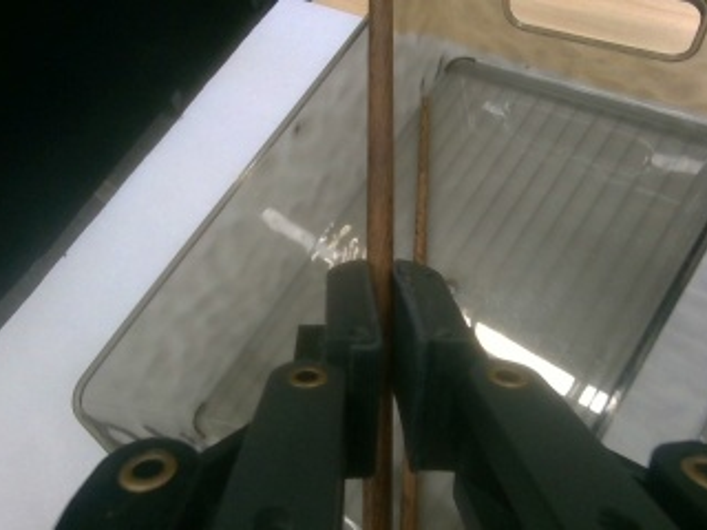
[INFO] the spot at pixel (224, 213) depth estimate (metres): 0.197
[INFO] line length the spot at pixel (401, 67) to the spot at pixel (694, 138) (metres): 0.143
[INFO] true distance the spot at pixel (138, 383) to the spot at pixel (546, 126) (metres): 0.232
